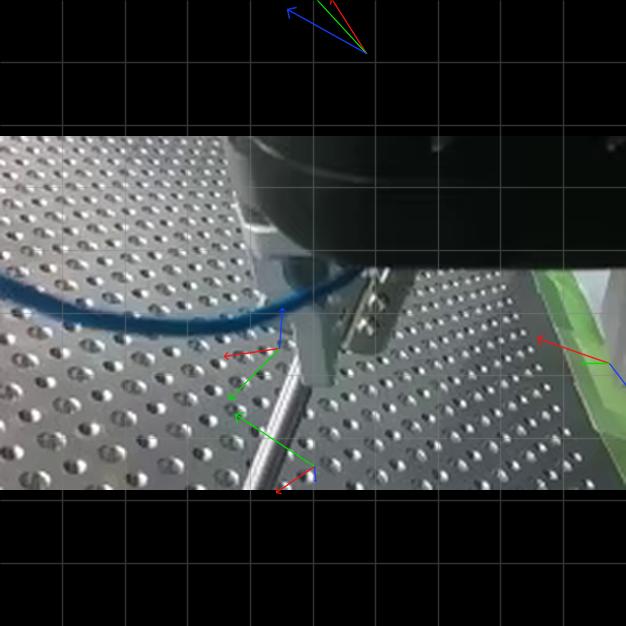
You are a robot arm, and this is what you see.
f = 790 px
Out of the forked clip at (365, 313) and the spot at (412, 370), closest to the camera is the forked clip at (365, 313).
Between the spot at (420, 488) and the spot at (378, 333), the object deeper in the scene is the spot at (420, 488).
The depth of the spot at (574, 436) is forty centimetres.
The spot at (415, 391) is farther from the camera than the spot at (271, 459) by eighteen centimetres.
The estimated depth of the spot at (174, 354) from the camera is thirty-five centimetres.
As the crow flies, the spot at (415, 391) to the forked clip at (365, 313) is twenty-one centimetres.
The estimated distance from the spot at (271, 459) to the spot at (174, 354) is fifteen centimetres.
